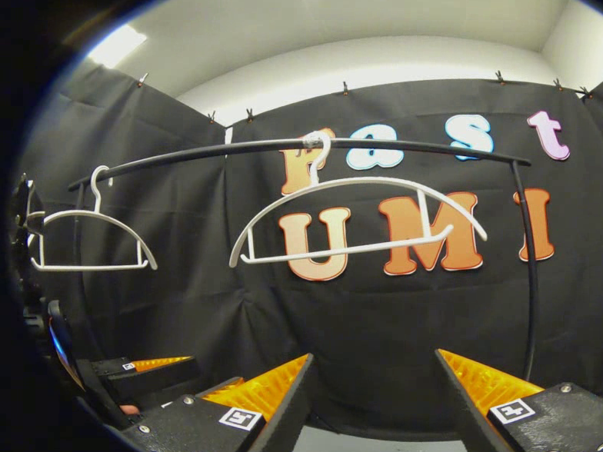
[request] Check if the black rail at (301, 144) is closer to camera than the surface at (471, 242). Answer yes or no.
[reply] yes
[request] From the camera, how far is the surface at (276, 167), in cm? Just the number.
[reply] 120.9
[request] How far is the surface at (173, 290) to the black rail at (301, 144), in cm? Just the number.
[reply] 89.1
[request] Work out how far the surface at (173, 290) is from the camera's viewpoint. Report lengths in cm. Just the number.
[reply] 91.3
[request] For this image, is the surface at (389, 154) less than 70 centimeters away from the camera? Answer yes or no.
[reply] no
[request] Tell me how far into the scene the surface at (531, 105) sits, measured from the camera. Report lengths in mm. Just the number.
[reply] 618
